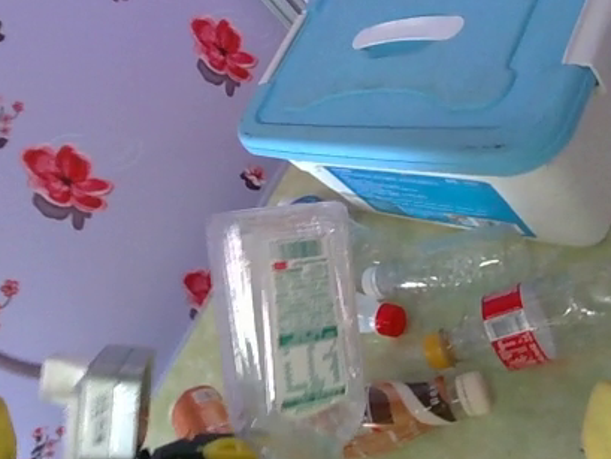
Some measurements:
Q1. Where along the depth axis is the spot at pixel 2,17, counting from the camera?
(a) 614 millimetres
(b) 940 millimetres
(c) 402 millimetres
A1. (a) 614 millimetres

Q2. Where along the depth axis is the spot at pixel 301,313, counting from the camera?
(a) 109 millimetres
(b) 524 millimetres
(c) 1148 millimetres
(d) 240 millimetres
A2. (d) 240 millimetres

Q3. Where along the depth axis is the spot at pixel 20,344, counting from the camera?
(a) 700 millimetres
(b) 333 millimetres
A3. (a) 700 millimetres

Q4. Where along the depth axis is the spot at pixel 441,109, counting from the camera?
(a) 804 millimetres
(b) 412 millimetres
A4. (b) 412 millimetres

Q5. Where along the depth axis is the spot at pixel 487,17, counting from the camera?
(a) 429 millimetres
(b) 248 millimetres
(c) 743 millimetres
A5. (a) 429 millimetres

